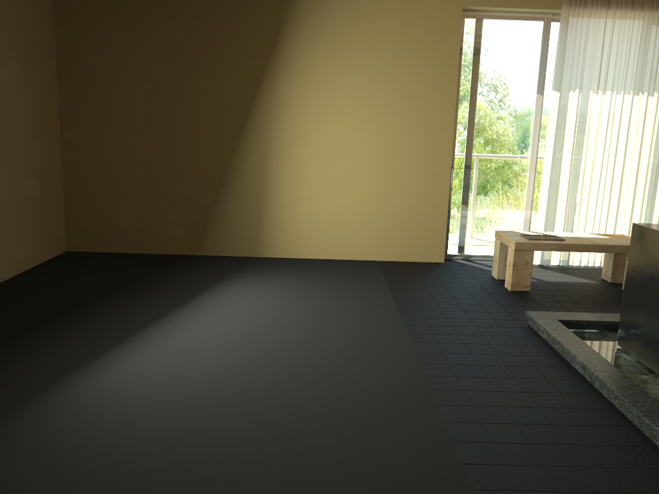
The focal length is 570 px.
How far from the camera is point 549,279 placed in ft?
16.2

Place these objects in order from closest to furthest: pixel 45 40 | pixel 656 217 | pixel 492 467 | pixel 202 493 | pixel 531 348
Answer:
pixel 202 493 < pixel 492 467 < pixel 531 348 < pixel 45 40 < pixel 656 217

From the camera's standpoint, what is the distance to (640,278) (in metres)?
3.13

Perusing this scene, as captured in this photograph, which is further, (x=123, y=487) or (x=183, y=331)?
(x=183, y=331)

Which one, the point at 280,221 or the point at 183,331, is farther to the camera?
the point at 280,221

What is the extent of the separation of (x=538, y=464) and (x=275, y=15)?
4.20 meters

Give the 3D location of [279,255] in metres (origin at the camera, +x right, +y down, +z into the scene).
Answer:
(-0.47, 0.16, 5.41)

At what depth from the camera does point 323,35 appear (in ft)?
16.5

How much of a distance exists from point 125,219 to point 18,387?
288 cm

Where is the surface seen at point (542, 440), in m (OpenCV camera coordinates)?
(0.86, 0.82, 2.31)

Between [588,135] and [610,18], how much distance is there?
1.02 meters

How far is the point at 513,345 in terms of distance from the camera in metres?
3.35

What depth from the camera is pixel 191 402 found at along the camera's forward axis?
253cm

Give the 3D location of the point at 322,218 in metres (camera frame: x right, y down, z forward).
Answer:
(-0.07, -0.19, 5.35)

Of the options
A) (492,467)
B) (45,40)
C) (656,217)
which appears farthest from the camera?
(656,217)

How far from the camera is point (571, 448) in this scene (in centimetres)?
227

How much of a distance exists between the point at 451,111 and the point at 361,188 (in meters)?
1.07

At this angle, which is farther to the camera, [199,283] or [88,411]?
[199,283]

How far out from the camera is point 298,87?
5121 mm

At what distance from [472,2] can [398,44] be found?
727 millimetres

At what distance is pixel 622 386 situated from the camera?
8.73ft

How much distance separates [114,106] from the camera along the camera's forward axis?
16.8 feet

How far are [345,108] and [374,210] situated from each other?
3.17 feet
